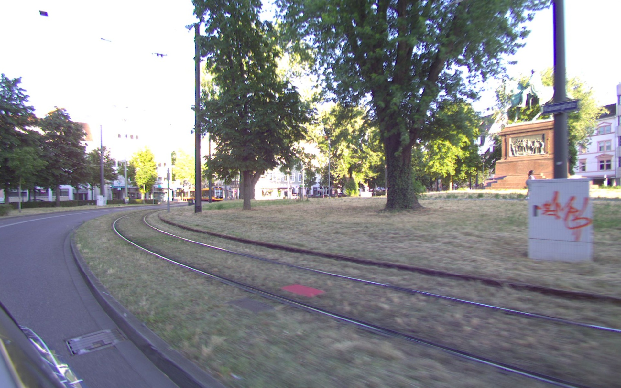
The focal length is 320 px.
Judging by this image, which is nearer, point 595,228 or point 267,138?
point 595,228

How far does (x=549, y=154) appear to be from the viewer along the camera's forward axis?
90.0 ft

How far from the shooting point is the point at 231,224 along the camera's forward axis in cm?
1262

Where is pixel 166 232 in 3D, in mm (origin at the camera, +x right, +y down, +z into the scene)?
(-5474, 1516, 12671)

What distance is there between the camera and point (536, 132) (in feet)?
92.5

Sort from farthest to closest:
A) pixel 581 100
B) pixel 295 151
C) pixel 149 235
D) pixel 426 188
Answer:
1. pixel 295 151
2. pixel 426 188
3. pixel 149 235
4. pixel 581 100

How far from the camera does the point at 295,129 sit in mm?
18862

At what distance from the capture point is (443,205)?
1625 centimetres

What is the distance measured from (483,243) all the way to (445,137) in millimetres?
7185

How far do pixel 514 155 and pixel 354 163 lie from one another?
37.3 metres

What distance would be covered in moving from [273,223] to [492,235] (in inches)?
277

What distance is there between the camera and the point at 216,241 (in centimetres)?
984

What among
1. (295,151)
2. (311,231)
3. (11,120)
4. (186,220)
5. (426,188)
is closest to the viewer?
(311,231)

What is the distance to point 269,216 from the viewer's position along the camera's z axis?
14262 millimetres

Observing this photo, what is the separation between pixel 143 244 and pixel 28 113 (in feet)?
112

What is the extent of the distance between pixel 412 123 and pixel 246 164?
9.05 meters

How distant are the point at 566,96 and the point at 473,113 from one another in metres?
3.26

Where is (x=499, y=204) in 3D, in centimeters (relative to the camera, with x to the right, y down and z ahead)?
(887, 53, 1473)

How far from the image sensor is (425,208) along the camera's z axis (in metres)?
13.3

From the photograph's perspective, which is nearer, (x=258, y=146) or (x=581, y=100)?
(x=581, y=100)

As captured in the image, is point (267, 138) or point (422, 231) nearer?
point (422, 231)

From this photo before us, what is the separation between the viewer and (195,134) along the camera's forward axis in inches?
771

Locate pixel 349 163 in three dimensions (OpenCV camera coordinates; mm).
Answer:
(8517, -5580, 62573)
